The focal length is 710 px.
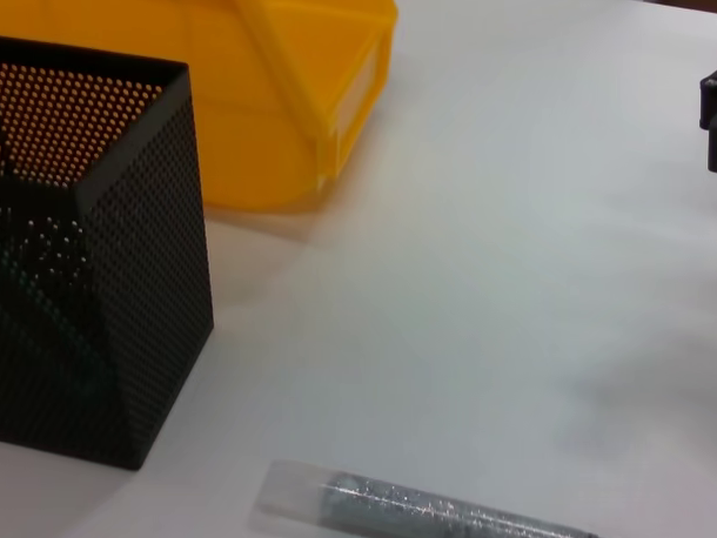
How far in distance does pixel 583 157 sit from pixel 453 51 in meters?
0.153

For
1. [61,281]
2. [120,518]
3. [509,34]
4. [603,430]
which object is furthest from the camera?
[509,34]

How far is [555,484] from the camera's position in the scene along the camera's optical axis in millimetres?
238

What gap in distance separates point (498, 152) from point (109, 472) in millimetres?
271

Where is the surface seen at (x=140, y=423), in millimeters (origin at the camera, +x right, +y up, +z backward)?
(-68, -48, -222)

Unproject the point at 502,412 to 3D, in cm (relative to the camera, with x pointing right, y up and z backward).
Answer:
(5.2, -5.2, -26.0)

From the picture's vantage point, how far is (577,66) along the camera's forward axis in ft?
1.650

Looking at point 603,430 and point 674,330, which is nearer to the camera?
point 603,430

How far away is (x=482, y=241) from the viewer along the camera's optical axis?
1.114 feet

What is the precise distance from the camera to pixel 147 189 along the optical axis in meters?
0.198

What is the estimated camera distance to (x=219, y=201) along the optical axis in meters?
0.339

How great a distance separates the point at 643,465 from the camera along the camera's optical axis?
246mm

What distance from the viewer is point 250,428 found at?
0.246m

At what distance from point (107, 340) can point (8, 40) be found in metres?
0.102

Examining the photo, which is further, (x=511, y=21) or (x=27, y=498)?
(x=511, y=21)

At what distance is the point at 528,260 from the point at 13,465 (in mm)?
224

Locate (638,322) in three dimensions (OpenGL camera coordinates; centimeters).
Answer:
(11.7, -2.2, -30.3)

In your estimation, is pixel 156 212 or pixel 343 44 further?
pixel 343 44

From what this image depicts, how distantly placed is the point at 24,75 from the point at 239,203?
0.125m

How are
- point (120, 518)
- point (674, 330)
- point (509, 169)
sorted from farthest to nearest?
point (509, 169)
point (674, 330)
point (120, 518)

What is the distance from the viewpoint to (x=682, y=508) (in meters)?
0.235

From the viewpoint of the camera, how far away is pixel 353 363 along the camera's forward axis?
0.273m
